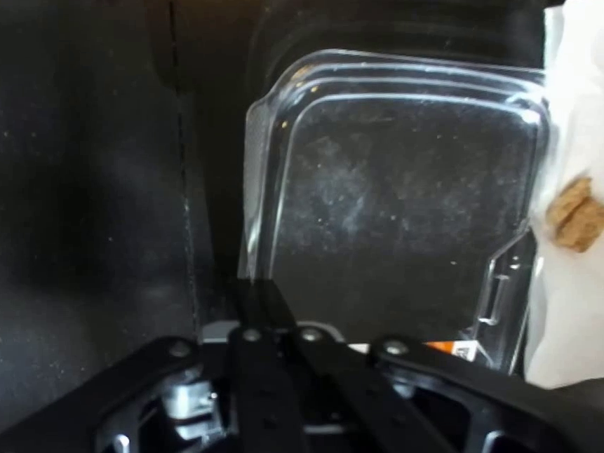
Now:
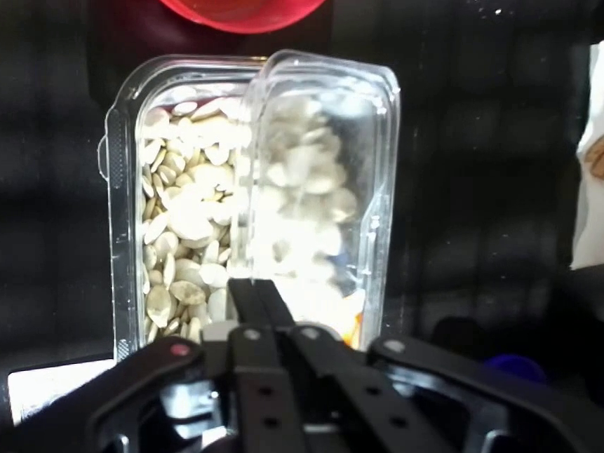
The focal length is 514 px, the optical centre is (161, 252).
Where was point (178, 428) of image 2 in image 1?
moved
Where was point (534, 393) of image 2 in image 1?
on the gripper
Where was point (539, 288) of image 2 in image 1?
hidden
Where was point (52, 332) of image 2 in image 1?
out of view
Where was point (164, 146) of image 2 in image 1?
out of view
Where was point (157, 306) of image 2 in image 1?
out of view
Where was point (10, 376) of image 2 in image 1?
out of view
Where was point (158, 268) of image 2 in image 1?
out of view
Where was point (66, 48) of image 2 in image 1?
out of view
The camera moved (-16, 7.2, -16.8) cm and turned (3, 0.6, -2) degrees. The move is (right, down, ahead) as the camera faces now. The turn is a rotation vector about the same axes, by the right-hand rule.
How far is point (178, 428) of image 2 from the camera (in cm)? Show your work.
Same point in image 1: it moved, so can't triangulate
Depth ≈ 12.3 cm
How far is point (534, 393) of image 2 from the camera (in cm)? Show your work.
Same point in image 1: it moves with the camera, so can't triangulate
Depth ≈ 10.3 cm
